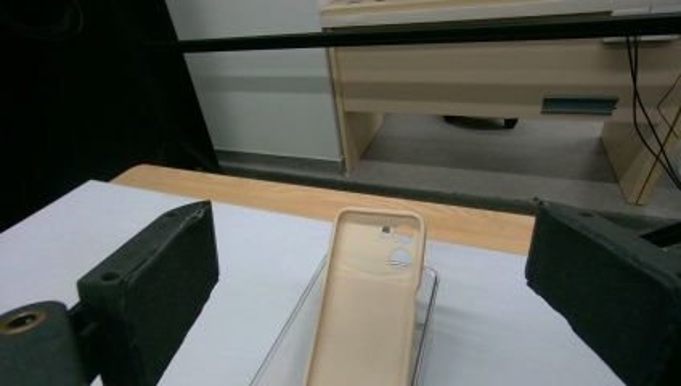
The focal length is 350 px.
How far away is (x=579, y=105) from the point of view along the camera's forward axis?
1.184 meters

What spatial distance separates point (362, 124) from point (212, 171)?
0.778 m

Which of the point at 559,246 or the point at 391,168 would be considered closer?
the point at 559,246

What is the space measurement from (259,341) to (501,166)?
1.574m

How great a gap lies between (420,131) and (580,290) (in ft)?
6.669

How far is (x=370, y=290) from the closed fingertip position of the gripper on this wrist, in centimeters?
19.0

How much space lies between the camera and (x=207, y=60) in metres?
1.642

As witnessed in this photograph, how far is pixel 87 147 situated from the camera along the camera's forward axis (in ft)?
4.409

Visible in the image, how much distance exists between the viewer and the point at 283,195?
0.565 metres

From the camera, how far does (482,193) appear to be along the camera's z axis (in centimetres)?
148.7

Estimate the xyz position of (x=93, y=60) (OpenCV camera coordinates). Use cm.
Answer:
(-93.0, -50.0, 131.0)

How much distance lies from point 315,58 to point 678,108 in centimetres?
123.8

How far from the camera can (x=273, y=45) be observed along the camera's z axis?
1140 mm

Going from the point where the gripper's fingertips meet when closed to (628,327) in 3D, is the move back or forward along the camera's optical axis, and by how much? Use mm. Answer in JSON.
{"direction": "back", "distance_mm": 47}

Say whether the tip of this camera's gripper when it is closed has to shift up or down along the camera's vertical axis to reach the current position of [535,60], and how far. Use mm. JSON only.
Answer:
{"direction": "up", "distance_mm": 447}

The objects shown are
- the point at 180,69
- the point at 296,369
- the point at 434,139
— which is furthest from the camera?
the point at 434,139

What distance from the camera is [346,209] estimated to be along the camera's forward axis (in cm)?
31.1

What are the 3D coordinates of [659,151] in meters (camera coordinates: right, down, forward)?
(1.075, -0.136, 1.165)

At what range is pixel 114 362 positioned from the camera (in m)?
0.061

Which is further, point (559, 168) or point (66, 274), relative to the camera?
point (559, 168)

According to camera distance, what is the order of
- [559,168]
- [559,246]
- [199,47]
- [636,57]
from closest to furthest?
[559,246] < [636,57] < [199,47] < [559,168]

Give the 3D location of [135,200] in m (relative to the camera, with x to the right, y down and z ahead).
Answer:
(-0.336, 0.013, 0.571)

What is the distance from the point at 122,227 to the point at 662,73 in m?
1.444

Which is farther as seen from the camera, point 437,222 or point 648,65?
point 648,65

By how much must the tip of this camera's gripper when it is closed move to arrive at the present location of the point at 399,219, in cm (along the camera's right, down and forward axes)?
(4.2, 1.7, 18.8)

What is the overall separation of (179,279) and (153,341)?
0.013m

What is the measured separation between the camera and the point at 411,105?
1424 millimetres
